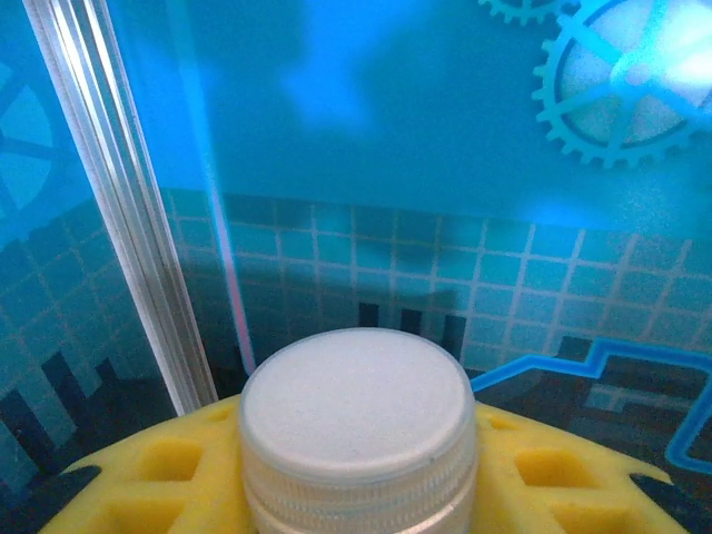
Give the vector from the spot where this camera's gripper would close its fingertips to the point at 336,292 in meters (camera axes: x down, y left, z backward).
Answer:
(-0.009, 0.021, -0.342)

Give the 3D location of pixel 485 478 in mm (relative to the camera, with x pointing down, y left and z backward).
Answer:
(31, -19, -62)

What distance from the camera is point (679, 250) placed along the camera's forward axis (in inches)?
12.96

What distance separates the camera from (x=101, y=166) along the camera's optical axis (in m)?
0.37

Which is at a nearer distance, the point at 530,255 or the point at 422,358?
the point at 422,358

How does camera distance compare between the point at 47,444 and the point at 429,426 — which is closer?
the point at 429,426

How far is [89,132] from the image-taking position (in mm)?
357

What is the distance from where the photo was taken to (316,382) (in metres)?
0.07

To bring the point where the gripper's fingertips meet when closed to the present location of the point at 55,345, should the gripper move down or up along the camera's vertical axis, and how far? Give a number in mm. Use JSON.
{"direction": "down", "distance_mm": 34}

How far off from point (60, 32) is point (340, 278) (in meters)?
0.30

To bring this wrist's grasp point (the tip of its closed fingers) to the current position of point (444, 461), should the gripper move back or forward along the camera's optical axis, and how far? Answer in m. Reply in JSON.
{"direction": "back", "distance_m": 0.032}

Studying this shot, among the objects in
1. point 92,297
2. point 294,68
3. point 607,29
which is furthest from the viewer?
point 92,297

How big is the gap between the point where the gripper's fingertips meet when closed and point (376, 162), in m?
0.28

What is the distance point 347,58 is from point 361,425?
305 mm

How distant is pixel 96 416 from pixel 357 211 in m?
0.33

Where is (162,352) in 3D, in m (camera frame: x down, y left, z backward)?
(0.098, 0.221, -0.494)

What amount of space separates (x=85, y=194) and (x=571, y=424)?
1.713 feet

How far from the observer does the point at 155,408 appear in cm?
51.1

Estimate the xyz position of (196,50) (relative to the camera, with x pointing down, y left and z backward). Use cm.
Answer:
(-16.9, 12.5, -33.7)

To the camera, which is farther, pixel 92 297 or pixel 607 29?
pixel 92 297

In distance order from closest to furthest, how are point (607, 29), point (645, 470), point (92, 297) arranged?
1. point (645, 470)
2. point (607, 29)
3. point (92, 297)

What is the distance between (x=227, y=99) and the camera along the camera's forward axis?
1.158 feet

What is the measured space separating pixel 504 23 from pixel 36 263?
1.273 feet

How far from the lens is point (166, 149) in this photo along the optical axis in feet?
1.29

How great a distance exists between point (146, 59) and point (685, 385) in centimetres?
55.0

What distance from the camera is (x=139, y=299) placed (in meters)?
0.45

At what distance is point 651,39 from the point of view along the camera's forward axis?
0.870 feet
